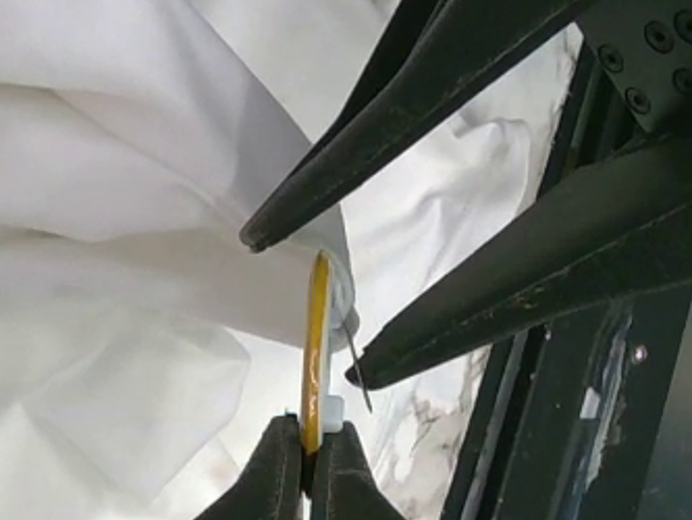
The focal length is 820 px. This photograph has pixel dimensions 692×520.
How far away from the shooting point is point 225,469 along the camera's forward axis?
25.7 centimetres

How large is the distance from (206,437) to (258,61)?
12.3cm

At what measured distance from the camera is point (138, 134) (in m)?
0.16

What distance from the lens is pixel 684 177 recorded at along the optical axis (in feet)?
0.36

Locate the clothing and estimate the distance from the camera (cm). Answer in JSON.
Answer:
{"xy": [57, 348], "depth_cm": 22.7}

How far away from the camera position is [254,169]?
15.4 centimetres

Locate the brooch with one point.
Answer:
(314, 348)

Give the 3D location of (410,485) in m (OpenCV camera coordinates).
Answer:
(0.027, 0.093, 0.329)

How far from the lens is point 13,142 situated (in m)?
0.17

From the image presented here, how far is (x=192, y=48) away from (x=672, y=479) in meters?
0.42

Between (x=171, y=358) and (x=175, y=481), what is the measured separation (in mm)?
40

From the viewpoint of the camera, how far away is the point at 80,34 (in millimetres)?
152

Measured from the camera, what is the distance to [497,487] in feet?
1.20

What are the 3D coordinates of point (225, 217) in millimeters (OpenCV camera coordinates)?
(-23, -8, 156)

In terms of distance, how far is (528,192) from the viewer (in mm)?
368

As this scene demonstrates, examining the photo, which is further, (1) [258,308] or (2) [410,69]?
(1) [258,308]

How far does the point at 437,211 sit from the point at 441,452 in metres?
0.10

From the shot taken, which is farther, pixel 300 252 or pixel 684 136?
pixel 300 252

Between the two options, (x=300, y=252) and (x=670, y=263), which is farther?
(x=300, y=252)
